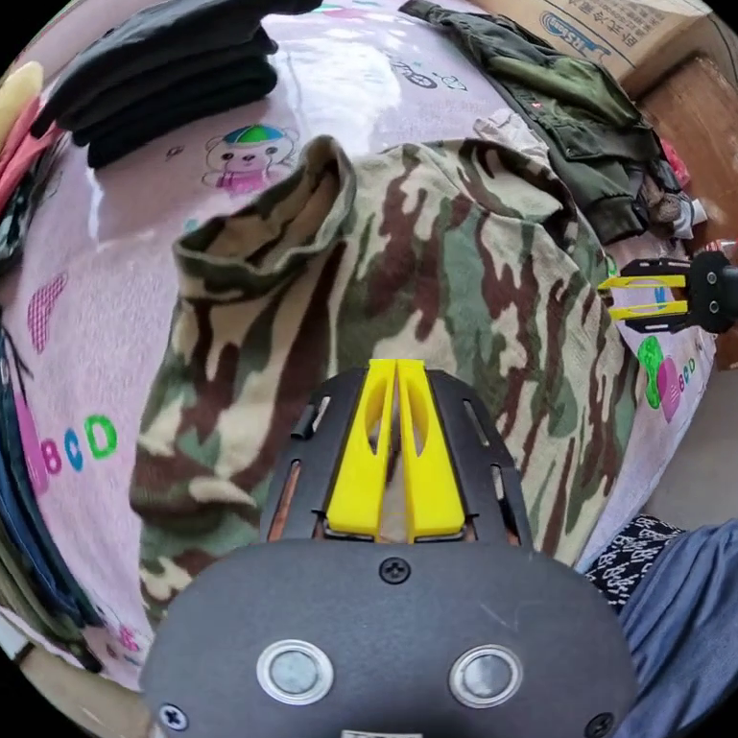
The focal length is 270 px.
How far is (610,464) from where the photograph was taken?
0.868 ft

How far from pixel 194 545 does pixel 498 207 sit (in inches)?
18.44

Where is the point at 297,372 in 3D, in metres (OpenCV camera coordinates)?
(-0.057, 0.003, 0.215)

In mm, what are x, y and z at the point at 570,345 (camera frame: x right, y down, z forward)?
(244, -28, 272)

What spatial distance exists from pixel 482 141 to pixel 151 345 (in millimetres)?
439

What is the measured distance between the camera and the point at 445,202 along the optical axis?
0.252 meters

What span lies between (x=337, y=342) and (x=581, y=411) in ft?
0.985

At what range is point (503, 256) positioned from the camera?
262mm

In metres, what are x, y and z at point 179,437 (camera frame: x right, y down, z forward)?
(-0.145, 0.052, 0.175)

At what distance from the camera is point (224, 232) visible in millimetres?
187

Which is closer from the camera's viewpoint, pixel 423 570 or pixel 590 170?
pixel 423 570

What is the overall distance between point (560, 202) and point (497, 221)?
107 millimetres

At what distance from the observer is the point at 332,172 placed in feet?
0.695

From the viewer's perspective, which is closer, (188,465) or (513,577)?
(513,577)

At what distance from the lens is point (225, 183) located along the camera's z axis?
222 mm

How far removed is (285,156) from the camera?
237 millimetres

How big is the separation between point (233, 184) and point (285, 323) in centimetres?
17.1

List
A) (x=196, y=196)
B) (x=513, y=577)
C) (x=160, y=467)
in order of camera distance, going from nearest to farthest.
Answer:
(x=513, y=577) → (x=160, y=467) → (x=196, y=196)

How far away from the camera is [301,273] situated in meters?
0.221

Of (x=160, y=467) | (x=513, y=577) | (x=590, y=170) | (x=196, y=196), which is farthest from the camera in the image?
(x=590, y=170)

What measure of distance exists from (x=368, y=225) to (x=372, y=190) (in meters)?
0.050

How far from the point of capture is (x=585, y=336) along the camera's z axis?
0.909 feet

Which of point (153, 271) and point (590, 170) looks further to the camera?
point (590, 170)
